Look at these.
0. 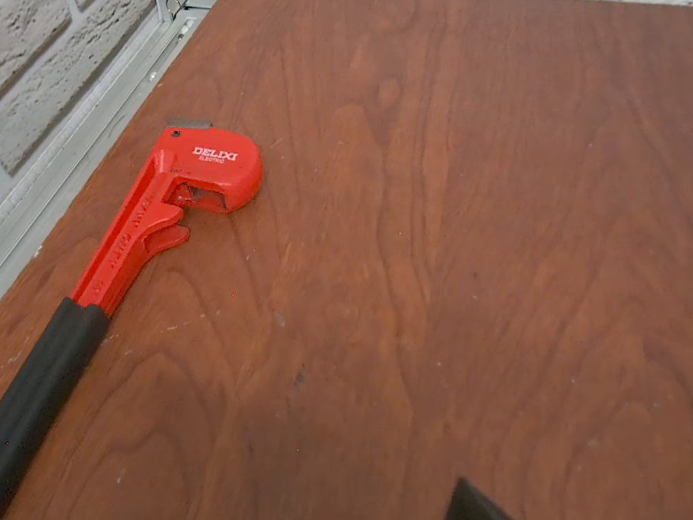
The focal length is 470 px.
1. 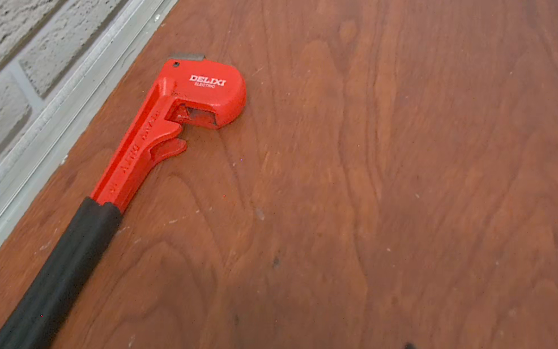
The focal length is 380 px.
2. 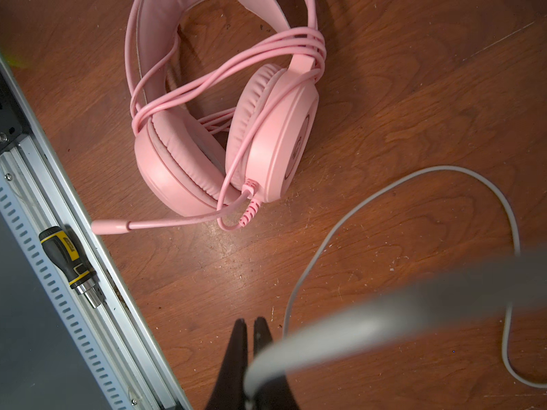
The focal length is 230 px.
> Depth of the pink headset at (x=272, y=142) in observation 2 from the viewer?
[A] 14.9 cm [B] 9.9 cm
A
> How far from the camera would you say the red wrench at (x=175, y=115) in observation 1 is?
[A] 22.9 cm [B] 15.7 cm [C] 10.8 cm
A
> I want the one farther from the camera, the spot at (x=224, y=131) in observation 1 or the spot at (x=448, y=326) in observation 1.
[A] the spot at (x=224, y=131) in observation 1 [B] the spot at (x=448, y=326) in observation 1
A
